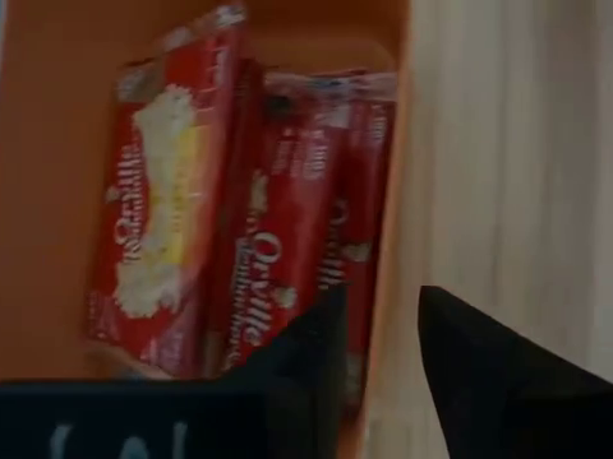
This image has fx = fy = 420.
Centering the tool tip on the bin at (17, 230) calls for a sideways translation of 18 centimetres to the left.
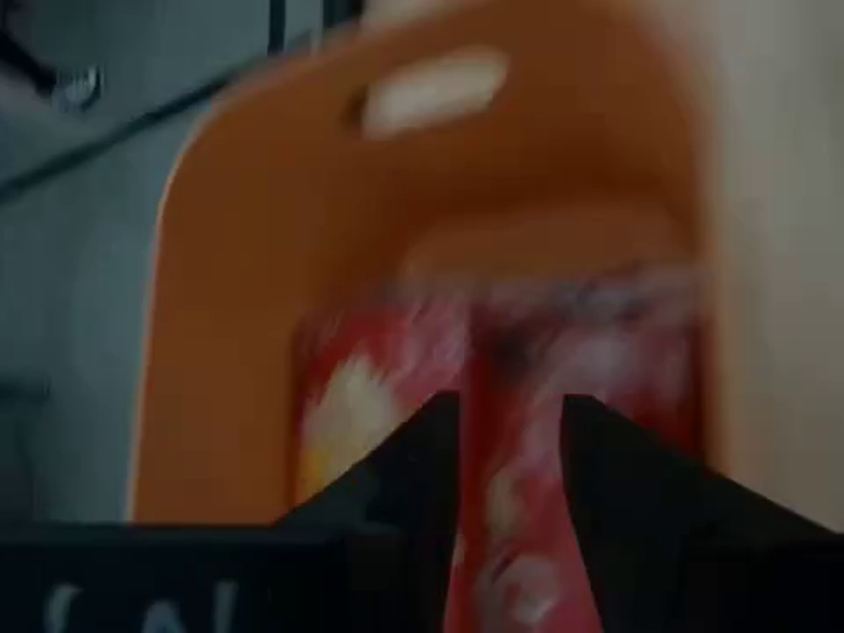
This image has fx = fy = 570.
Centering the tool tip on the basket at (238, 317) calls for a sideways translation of 10 centimetres to the left.
